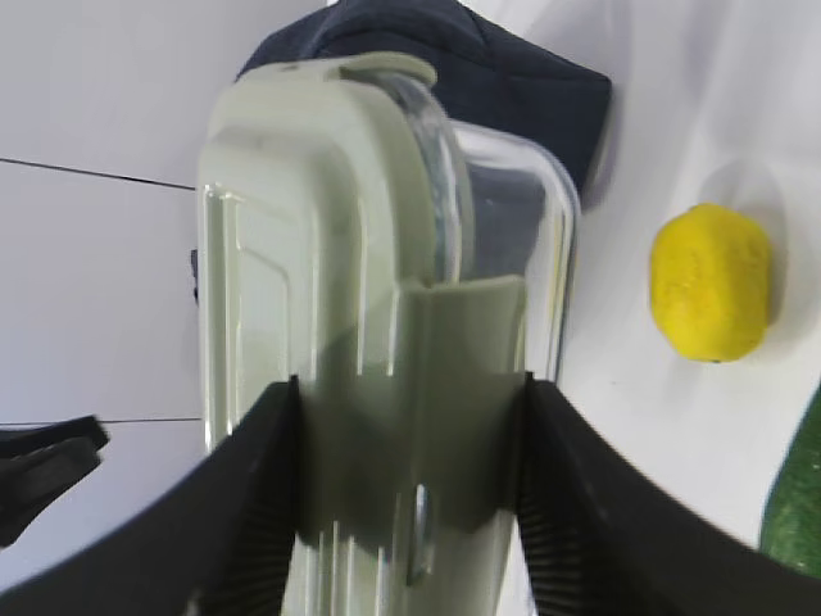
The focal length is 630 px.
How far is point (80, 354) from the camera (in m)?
0.88
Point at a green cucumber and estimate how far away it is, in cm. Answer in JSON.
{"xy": [790, 525], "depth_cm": 22.5}
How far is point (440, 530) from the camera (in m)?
0.10
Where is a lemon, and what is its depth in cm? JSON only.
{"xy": [711, 256], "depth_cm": 26.4}
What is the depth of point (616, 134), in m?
0.37
